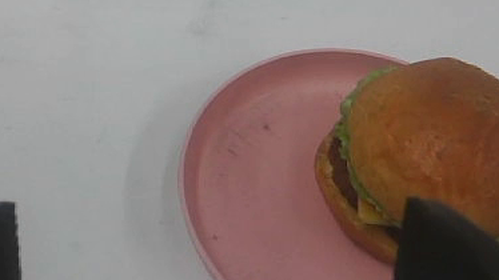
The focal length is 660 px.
Q: In image terms, is the pink plate seen at [247, 210] left of the end effector?
A: No
Q: Does the TCP fall short of the pink plate seen at [247, 210] after 100 millimeters along its heading?
A: Yes
